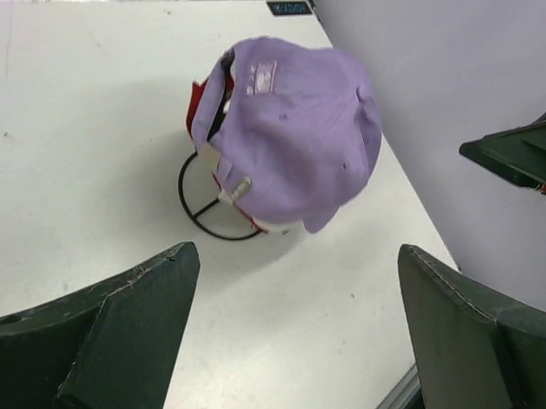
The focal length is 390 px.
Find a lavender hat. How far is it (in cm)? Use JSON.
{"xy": [292, 150], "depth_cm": 32.3}
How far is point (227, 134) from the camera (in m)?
0.33
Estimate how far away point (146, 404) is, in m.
0.10
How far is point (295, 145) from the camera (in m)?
0.32
